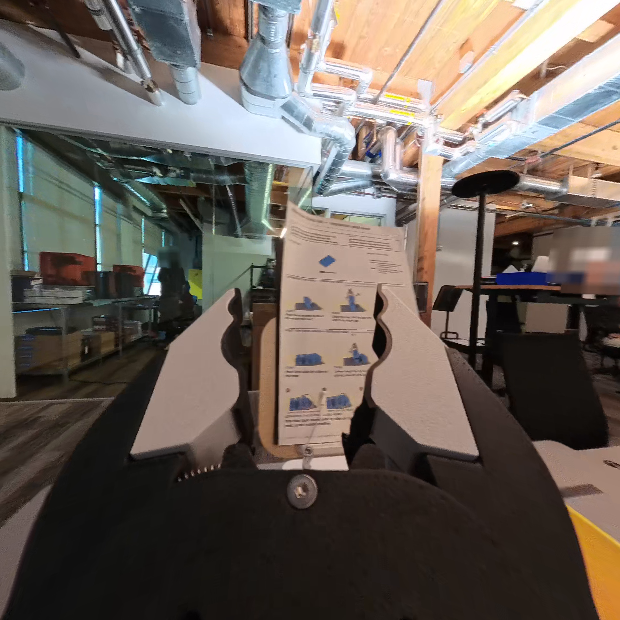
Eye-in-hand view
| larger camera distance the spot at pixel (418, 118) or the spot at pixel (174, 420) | the spot at pixel (418, 118) |
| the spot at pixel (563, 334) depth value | 1.03m |
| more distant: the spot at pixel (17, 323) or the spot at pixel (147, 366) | the spot at pixel (17, 323) |
